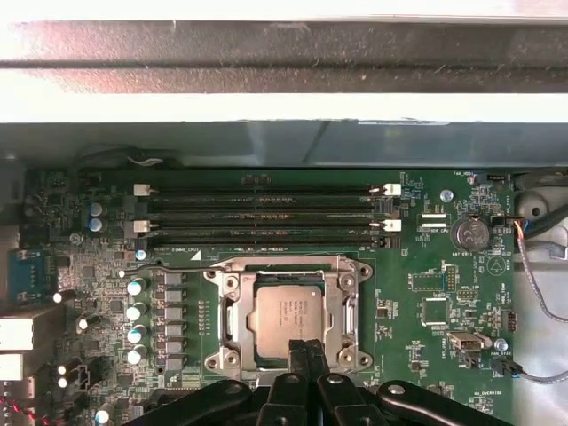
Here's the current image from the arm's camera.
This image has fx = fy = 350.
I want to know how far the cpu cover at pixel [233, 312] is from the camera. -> 21 cm
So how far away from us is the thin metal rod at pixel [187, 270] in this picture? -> 19 cm
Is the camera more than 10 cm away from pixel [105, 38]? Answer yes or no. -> No
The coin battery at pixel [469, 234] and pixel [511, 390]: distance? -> 11 cm
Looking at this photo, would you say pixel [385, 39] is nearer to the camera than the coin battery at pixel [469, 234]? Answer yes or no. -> Yes
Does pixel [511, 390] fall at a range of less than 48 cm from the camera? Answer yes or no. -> Yes
